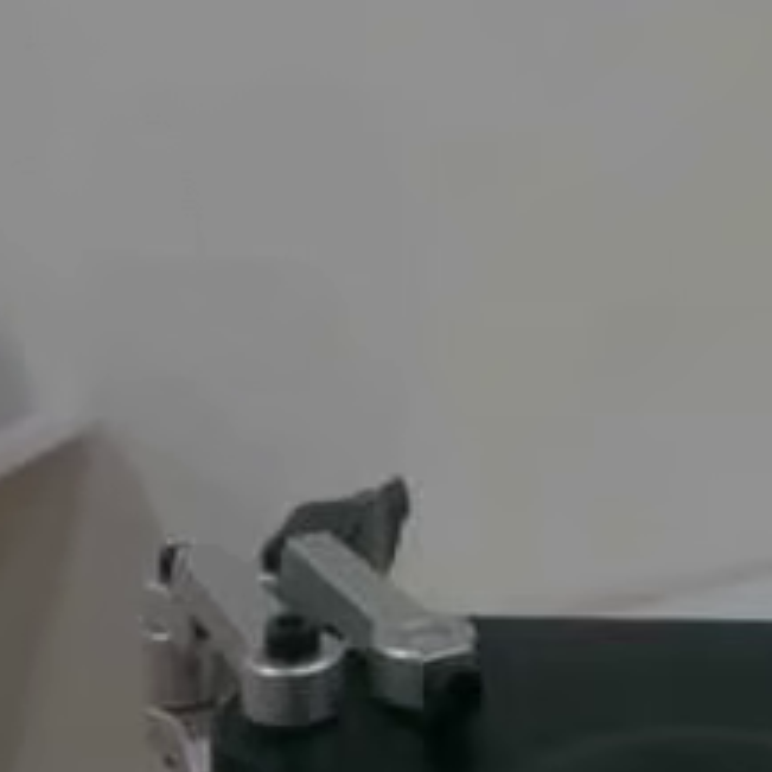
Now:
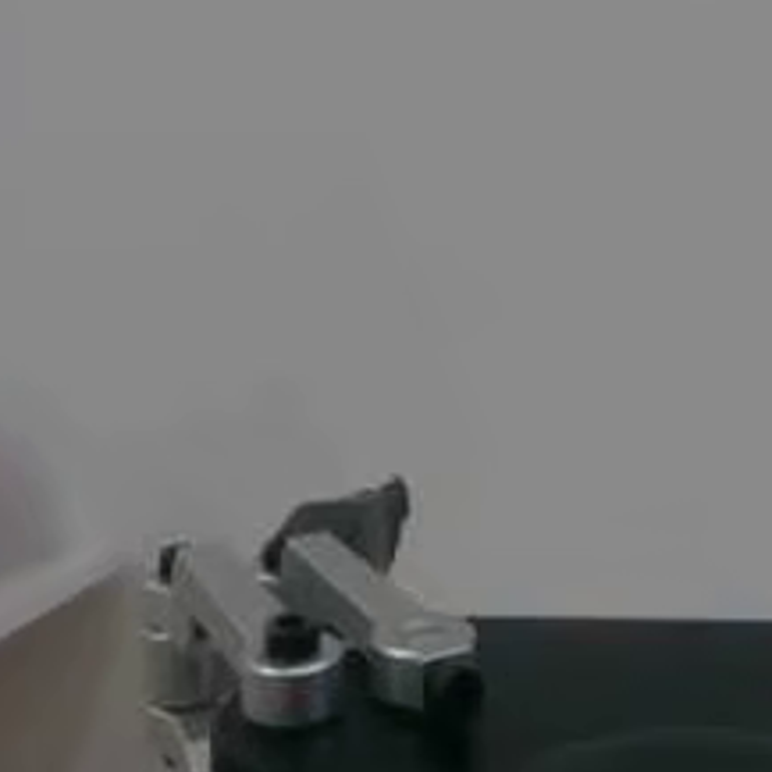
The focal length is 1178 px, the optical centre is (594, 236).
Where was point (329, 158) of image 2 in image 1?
[280, 28]
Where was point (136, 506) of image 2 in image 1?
[105, 370]
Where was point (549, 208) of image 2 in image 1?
[496, 75]
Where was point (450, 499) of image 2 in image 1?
[404, 355]
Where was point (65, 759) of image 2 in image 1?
[45, 604]
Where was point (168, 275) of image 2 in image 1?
[127, 144]
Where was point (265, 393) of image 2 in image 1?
[224, 257]
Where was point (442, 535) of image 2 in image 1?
[398, 389]
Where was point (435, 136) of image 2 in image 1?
[384, 6]
